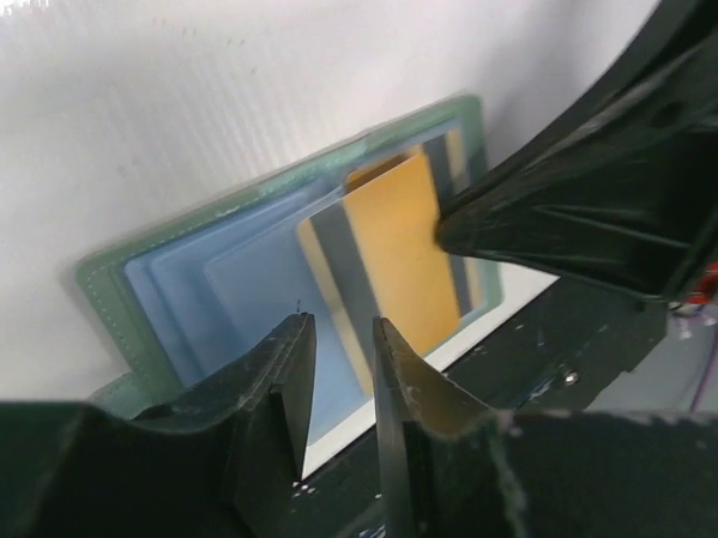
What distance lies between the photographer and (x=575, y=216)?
0.159m

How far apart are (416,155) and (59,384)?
141 millimetres

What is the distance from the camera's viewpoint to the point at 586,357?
1.060 ft

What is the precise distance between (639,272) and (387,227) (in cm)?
9.1

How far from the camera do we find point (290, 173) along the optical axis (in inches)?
6.09

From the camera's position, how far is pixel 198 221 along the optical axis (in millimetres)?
143

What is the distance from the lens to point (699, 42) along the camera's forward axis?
13.9cm

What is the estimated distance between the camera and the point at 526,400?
29.4 centimetres

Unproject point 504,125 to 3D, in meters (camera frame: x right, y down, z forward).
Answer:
(0.063, -0.064, 0.208)

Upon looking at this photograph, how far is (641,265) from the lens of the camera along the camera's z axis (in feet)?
0.543

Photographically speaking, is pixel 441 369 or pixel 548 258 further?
pixel 441 369

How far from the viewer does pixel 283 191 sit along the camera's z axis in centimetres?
15.5

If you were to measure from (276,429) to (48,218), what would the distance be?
0.088 metres

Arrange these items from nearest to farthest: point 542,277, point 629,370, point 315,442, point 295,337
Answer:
point 295,337 < point 315,442 < point 542,277 < point 629,370

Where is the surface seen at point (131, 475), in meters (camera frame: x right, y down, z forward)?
(-0.019, 0.017, 0.038)

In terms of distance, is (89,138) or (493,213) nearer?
(89,138)

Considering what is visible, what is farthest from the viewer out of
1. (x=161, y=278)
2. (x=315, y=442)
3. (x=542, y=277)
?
(x=542, y=277)

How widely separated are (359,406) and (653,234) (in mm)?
135

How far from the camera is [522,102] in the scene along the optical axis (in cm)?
20.9

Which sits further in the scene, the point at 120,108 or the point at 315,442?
the point at 315,442

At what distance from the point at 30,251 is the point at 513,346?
234 millimetres

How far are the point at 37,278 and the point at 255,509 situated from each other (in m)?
0.097

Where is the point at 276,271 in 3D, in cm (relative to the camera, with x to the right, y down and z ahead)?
(-2.9, 0.1, 16.2)
